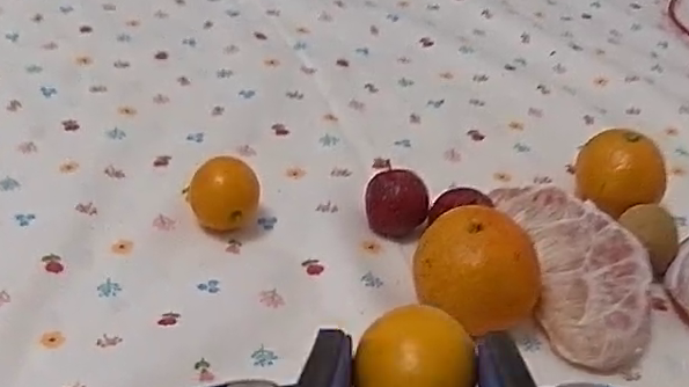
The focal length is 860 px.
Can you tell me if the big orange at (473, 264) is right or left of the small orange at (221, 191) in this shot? Right
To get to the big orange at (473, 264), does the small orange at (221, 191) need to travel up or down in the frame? Down
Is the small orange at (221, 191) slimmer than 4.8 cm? Yes
